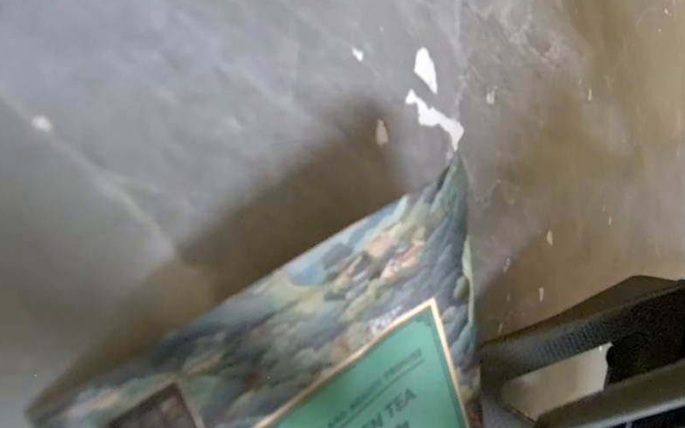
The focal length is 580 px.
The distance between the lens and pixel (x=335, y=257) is 103 mm.
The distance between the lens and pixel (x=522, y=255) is 171 mm.
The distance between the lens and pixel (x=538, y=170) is 178 mm.
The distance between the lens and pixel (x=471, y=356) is 131 mm.
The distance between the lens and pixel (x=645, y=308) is 149 mm.
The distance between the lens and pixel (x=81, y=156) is 77 mm.
